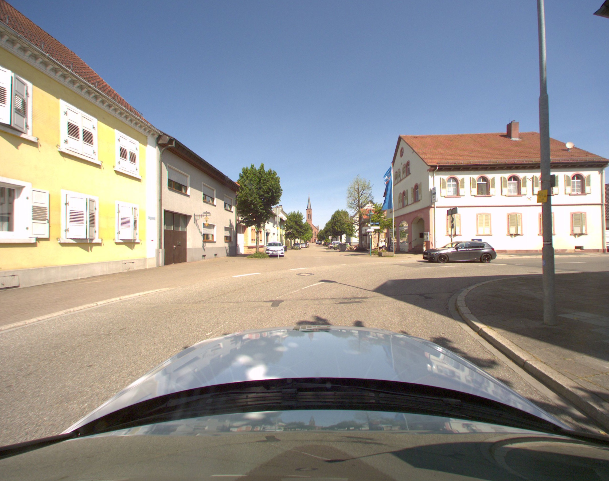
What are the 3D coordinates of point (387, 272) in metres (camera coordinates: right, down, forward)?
(3.58, 1.51, 10.43)

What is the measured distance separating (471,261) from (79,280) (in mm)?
20080

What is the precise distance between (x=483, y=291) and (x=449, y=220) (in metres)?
18.2

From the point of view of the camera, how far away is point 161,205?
12.6 m

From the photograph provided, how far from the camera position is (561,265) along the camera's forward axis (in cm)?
1229

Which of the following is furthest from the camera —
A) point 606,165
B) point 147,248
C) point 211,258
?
point 606,165

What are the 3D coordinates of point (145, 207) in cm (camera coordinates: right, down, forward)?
(-831, -161, 1162)

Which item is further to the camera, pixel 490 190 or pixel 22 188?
pixel 490 190

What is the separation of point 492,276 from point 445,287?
3716 mm

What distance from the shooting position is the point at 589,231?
21.3 metres

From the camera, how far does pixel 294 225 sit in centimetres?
4999

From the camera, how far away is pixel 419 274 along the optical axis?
32.0ft

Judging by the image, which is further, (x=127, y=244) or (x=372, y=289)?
(x=127, y=244)

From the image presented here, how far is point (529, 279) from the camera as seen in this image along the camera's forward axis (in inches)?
304

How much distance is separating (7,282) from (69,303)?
3.04m

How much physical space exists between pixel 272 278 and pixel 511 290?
7.36m

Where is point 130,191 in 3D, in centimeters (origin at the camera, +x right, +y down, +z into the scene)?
(-840, -220, 1072)

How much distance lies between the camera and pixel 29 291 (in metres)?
6.54

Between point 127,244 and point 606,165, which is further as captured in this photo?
point 606,165

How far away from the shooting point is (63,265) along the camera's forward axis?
7866mm

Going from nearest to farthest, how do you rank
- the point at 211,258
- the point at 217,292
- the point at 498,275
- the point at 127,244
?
the point at 217,292
the point at 498,275
the point at 127,244
the point at 211,258

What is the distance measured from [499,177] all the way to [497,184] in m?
0.67

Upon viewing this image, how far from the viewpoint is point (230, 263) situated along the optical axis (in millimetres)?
14737
